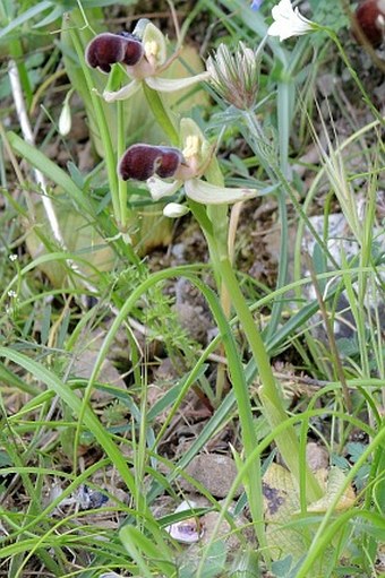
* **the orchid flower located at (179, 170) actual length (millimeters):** 40
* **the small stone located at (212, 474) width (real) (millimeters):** 19
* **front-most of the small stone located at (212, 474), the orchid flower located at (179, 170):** orchid flower
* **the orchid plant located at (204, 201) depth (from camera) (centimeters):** 41
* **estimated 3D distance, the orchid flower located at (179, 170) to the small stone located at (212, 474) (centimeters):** 17
